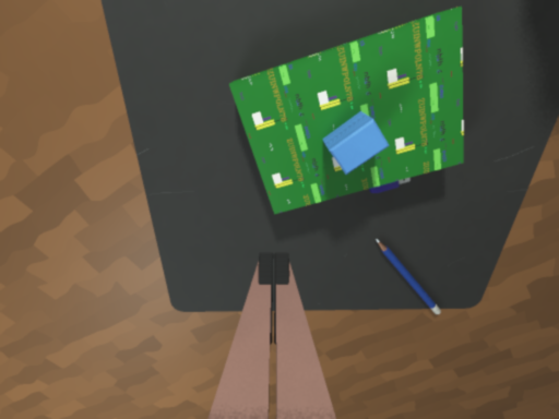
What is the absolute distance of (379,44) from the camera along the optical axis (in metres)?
0.215

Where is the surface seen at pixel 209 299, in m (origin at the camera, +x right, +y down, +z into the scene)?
(-0.089, 0.114, 0.372)

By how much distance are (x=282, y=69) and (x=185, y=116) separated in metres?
0.103

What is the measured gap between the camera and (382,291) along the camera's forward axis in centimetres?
37.0

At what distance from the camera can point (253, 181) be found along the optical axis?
0.983ft

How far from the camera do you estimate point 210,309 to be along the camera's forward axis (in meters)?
0.379

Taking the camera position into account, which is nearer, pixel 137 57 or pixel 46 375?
pixel 137 57

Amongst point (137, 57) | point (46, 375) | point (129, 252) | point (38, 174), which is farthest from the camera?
point (46, 375)

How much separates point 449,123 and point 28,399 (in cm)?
68.7

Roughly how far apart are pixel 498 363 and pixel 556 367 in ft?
0.303

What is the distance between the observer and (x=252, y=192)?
305 mm

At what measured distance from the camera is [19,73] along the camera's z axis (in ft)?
0.826

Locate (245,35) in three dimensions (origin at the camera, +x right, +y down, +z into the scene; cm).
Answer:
(-2.8, -14.3, 24.1)

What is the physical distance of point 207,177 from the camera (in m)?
0.297

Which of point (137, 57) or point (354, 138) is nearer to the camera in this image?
point (354, 138)

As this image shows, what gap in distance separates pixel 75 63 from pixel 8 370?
461 millimetres

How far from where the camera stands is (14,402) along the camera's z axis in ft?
1.527
